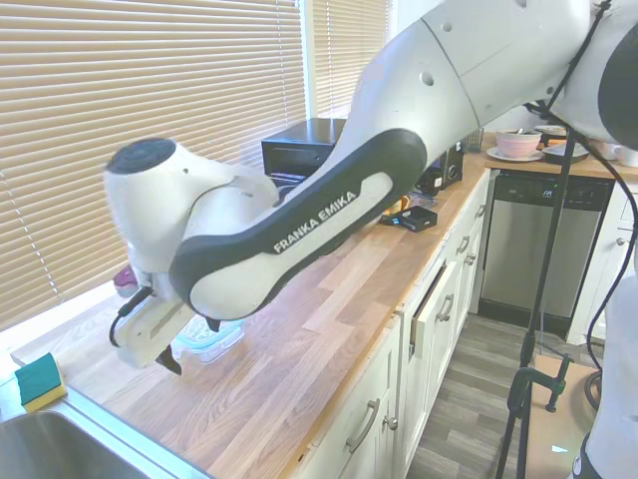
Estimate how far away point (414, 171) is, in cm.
31.9
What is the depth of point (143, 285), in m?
0.467
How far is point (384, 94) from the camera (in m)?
0.316
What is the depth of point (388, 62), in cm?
32.5
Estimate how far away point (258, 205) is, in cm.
40.3
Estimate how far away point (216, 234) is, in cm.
35.3
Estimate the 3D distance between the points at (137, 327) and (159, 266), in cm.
7.8
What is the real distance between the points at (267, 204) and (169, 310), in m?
0.204
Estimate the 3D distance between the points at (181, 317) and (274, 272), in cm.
24.0
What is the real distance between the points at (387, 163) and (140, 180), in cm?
23.0
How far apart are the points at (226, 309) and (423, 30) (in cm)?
28.8
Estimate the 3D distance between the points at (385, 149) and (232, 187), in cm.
17.4
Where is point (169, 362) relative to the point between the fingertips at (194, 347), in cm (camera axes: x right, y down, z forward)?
-1.2, 0.1, -7.2
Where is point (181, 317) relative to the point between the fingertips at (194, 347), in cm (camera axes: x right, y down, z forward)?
1.3, -6.7, -9.8
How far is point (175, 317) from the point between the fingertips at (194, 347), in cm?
13.0
